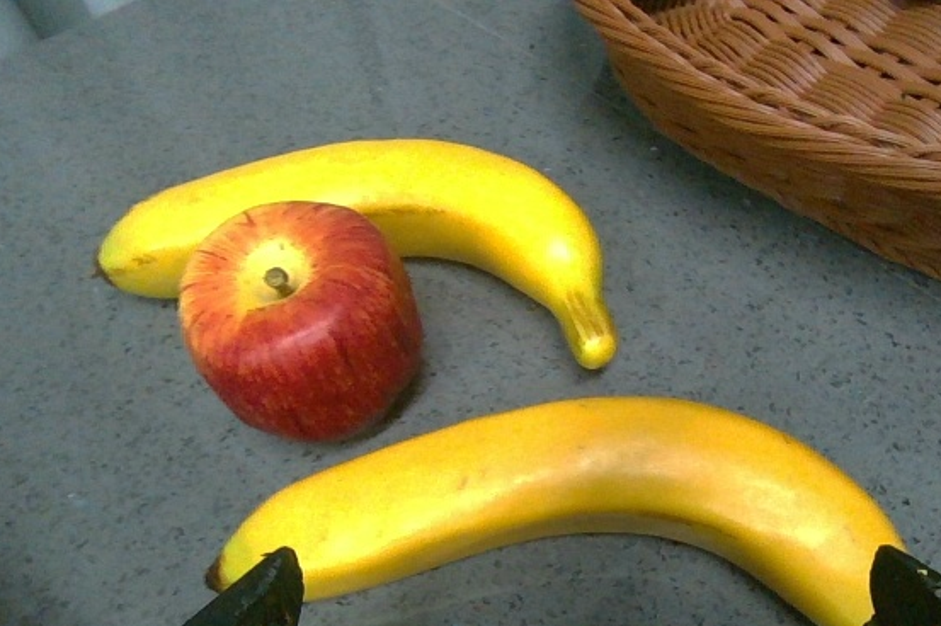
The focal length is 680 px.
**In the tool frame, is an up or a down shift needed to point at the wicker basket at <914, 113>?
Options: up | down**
up

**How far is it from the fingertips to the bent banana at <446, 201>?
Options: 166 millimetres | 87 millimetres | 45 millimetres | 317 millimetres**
166 millimetres

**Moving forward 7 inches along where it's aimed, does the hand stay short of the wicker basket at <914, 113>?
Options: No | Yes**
Yes

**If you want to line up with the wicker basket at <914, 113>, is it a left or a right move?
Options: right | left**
right

